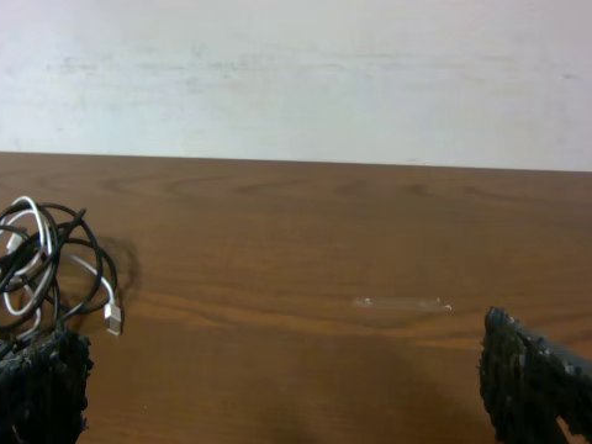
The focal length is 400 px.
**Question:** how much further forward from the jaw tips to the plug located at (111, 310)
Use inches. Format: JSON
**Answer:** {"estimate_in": 7.8}

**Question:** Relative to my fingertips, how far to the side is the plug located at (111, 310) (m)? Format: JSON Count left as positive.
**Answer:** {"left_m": 0.136}

